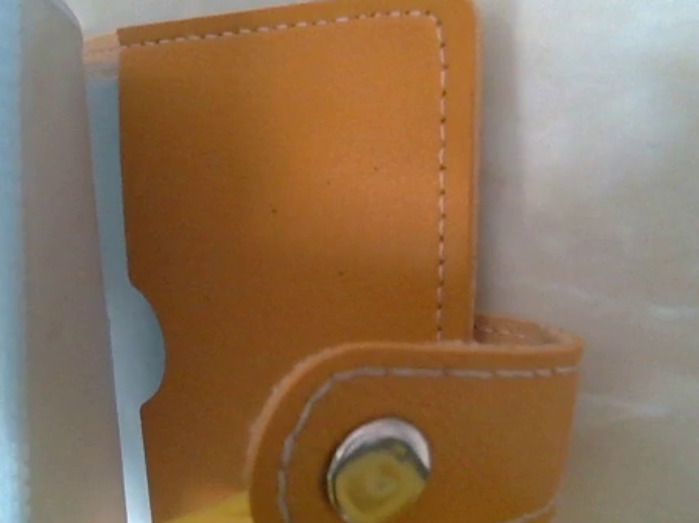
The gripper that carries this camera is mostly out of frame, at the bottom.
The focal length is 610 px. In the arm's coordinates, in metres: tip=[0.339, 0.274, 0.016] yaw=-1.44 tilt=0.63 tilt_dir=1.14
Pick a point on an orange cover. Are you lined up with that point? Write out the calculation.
Orange cover: at (288, 207)
Where the gripper would land, going straight down: (358, 491)
Error right in the image ~ -0.005 m
Error up in the image ~ 0.046 m
Image right, in the arm's axes = (cos(yaw), sin(yaw)) = (cos(-1.44), sin(-1.44)) = (0.130, -0.991)
Image up, in the arm's axes = (-sin(yaw), cos(yaw)) = (0.991, 0.130)
Move = error right * image right + error up * image up = -0.005 * (0.130, -0.991) + 0.046 * (0.991, 0.130) = (0.045, 0.011) m
Goal = tip + move = (0.339, 0.274) + (0.045, 0.011) = (0.384, 0.285) m
Distance to move = sqrt(0.045**2 + 0.011**2) = 0.046 m
Lined up (within 0.02 m)? 0.046 >= 0.02, so no
